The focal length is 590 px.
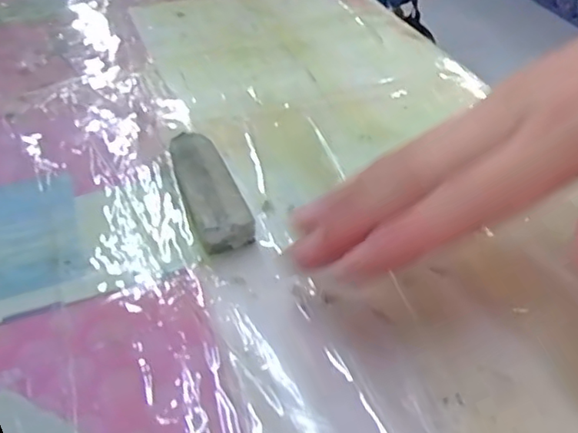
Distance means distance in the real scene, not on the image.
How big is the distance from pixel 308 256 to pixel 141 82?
183 millimetres

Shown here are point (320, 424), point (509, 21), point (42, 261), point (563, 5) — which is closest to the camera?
point (320, 424)

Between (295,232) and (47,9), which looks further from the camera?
(47,9)

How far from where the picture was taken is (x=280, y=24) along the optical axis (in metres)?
0.397

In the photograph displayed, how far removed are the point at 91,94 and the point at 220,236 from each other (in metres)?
0.142

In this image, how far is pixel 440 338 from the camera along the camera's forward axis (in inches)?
7.82

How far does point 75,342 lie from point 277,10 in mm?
300

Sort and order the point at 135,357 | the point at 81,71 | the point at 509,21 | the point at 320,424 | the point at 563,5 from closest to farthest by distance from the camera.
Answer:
the point at 320,424, the point at 135,357, the point at 81,71, the point at 563,5, the point at 509,21

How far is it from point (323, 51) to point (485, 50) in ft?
7.753

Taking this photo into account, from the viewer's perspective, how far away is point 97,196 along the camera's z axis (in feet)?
0.828

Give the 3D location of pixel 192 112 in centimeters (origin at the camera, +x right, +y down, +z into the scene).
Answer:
(-5.0, -5.4, 30.6)

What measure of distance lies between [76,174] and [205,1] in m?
0.209

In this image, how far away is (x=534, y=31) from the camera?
2.519 m

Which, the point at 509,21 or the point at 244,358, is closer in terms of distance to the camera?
the point at 244,358

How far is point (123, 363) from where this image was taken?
19.1 cm

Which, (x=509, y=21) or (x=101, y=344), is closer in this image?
(x=101, y=344)

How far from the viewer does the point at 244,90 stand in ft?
1.052

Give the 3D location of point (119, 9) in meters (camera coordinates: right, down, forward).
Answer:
(-0.114, -0.139, 0.402)

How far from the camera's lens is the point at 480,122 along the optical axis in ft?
0.627

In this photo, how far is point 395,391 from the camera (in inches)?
7.17

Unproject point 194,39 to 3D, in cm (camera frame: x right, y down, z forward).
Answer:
(-5.9, -11.1, 37.2)

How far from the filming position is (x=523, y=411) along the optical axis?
0.176m

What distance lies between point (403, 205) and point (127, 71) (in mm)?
213
